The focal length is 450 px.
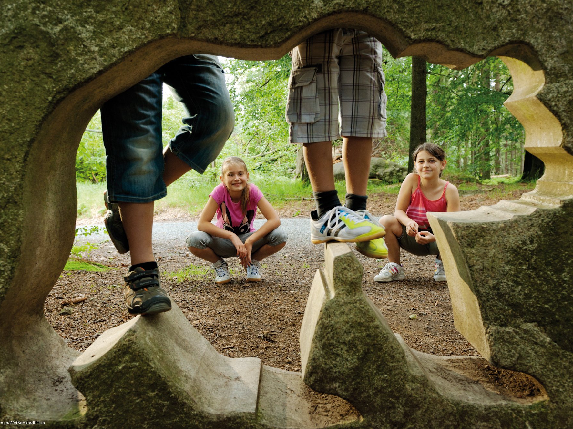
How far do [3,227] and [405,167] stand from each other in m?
12.5

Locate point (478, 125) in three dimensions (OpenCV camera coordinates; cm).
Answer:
(488, -227, 1142)

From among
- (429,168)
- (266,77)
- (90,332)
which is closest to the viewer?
(90,332)

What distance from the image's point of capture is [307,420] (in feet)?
5.67

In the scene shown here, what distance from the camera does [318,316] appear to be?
1.66m

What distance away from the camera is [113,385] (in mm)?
1576

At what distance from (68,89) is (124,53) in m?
0.22

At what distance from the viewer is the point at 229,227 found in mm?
4517

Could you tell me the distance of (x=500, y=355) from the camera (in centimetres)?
168

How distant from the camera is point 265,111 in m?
14.3

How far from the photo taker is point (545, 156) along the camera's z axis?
1.81 m

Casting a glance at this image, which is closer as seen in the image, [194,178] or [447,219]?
[447,219]

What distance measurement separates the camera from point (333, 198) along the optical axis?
7.89ft

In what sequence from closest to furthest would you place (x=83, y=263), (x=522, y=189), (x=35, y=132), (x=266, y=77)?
(x=35, y=132), (x=83, y=263), (x=522, y=189), (x=266, y=77)

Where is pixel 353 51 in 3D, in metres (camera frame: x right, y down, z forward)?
(0.36, -0.89, 2.45)

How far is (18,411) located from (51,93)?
1.10 metres

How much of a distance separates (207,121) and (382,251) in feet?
3.49

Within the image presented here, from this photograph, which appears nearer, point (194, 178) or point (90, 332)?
point (90, 332)

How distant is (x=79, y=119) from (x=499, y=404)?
194 cm

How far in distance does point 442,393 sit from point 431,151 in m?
2.89

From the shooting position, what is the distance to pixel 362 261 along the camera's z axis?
5211mm

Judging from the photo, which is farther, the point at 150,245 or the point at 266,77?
the point at 266,77

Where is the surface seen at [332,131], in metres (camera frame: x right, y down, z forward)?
(0.25, -0.44, 2.37)
